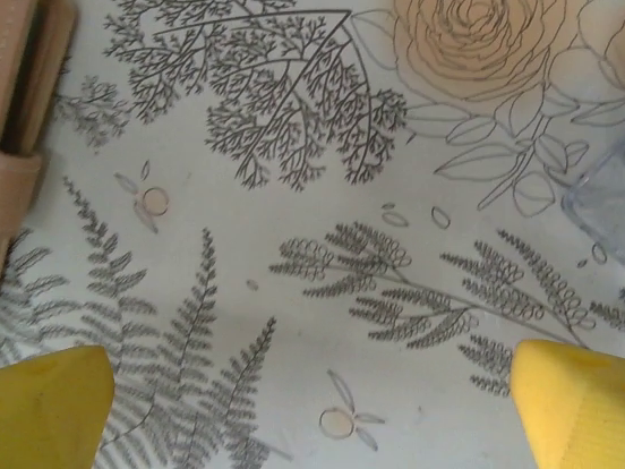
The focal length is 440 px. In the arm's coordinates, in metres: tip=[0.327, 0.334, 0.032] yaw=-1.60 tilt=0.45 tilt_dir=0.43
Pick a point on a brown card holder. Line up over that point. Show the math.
Brown card holder: at (5, 27)
Spot straight below the gripper: (325, 337)
Gap right in the image ≈ -0.072 m
Gap up in the image ≈ 0.076 m
Image right, in the arm's axes = (cos(yaw), sin(yaw)) = (cos(-1.60), sin(-1.60)) = (-0.029, -1.000)
Image up, in the arm's axes = (-sin(yaw), cos(yaw)) = (1.000, -0.029)
Move = gap right × image right + gap up × image up = -0.072 × (-0.029, -1.000) + 0.076 × (1.000, -0.029) = (0.078, 0.070) m
Target = tip + move = (0.327, 0.334) + (0.078, 0.070) = (0.405, 0.404) m
Distance to move = √(0.078² + 0.070²) = 0.105 m
Lined up before moving (within 0.02 m)? 0.105 ≥ 0.02, so no
